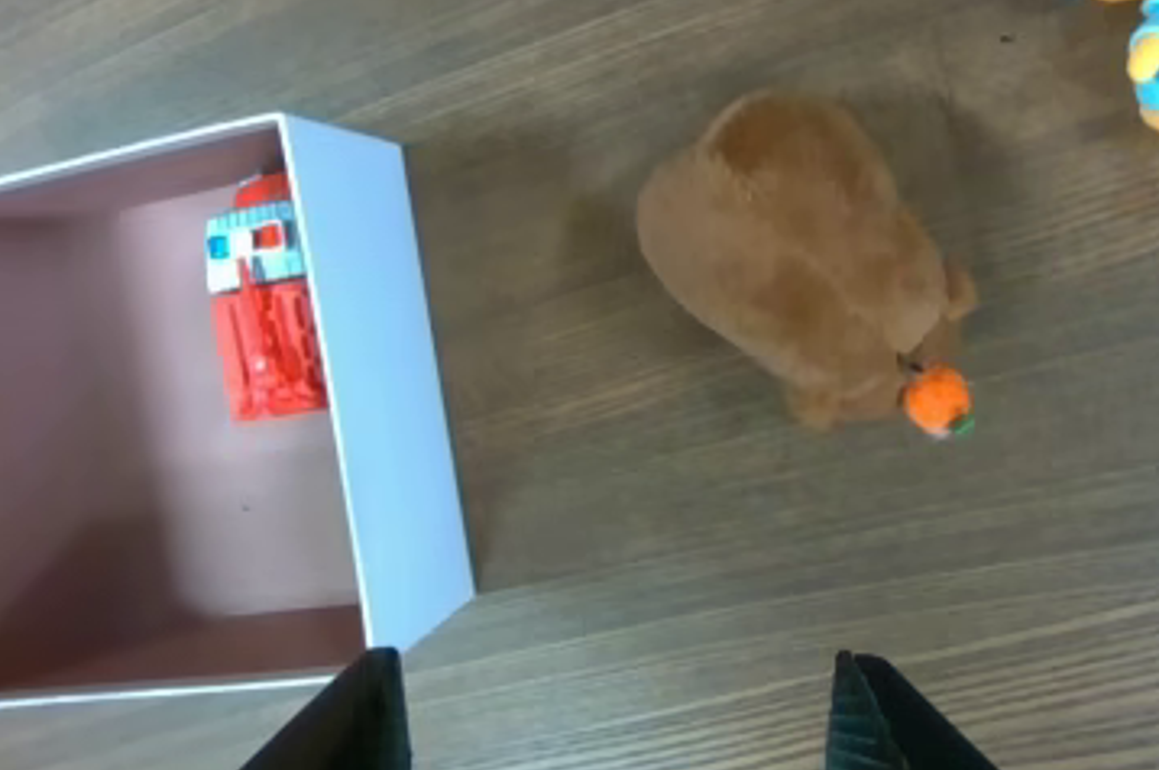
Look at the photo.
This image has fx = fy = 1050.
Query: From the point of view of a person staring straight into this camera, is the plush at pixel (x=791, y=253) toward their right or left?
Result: left
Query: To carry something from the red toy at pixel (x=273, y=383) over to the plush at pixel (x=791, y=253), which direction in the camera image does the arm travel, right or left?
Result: right
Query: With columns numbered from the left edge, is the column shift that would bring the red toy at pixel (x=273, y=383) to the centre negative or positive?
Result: positive
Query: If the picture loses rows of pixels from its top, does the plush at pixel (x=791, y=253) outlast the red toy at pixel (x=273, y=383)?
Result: no
